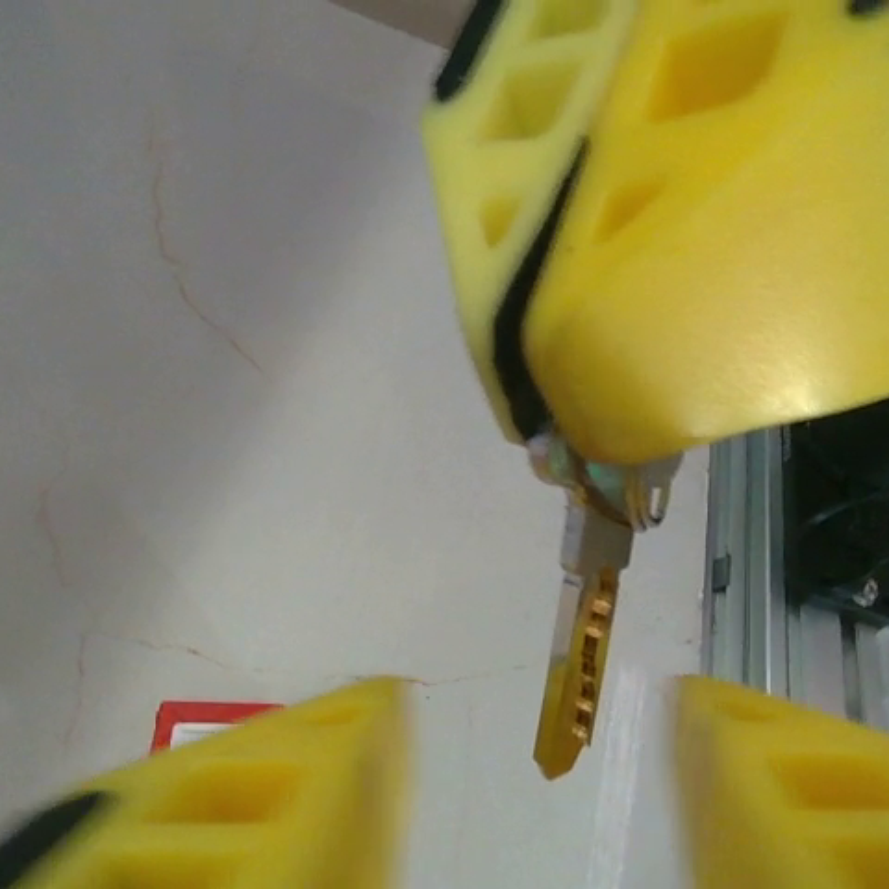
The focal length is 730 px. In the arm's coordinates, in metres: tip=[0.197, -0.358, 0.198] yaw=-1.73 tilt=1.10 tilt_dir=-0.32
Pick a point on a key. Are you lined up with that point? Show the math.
Key: pixel (582, 660)
Spot straight below the gripper: (539, 714)
Error right in the picture ≈ -0.002 m
Error up in the picture ≈ 0.000 m
Picture right, in the arm's axes = (cos(yaw), sin(yaw)) = (cos(-1.73), sin(-1.73)) = (-0.159, -0.987)
Picture up, in the arm's axes = (-sin(yaw), cos(yaw)) = (0.987, -0.159)
Move = error right * picture right + error up * picture up = -0.002 * (-0.159, -0.987) + 0.000 * (0.987, -0.159) = (0.000, 0.002) m
Goal = tip + move = (0.197, -0.358) + (0.000, 0.002) = (0.197, -0.356) m
Distance to move = sqrt(0.000^2 + 0.002^2) = 0.002 m
Lined up (within 0.02 m)? 0.002 < 0.02, so yes
